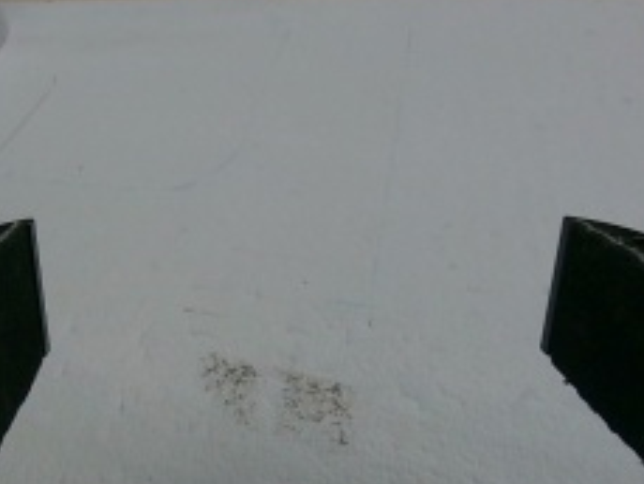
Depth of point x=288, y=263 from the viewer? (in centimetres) 23.6 centimeters
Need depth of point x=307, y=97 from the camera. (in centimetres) 31.6 centimeters
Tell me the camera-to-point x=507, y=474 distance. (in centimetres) 17.9 centimeters
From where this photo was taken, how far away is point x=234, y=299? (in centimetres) 22.4 centimeters
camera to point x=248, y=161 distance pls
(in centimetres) 28.2 centimeters
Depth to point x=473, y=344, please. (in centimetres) 20.9 centimeters
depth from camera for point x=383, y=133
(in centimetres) 29.1 centimeters
